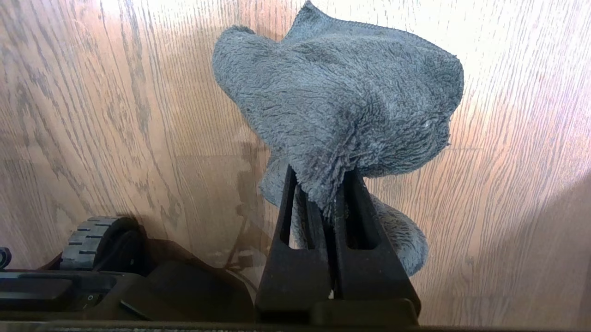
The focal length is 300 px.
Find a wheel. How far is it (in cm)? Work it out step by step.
Location: (105, 242)
Edge pixels: (68, 242), (142, 244)
Apparent span = √((142 − 68)² + (244 − 242)²) = 74 px
Actual span ≈ 11.2 cm
Distance = focal length × actual span / apparent span = 300 × 11.2 / 74 = 45.4 cm
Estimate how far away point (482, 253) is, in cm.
52.2
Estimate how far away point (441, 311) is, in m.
0.576
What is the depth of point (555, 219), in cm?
49.2
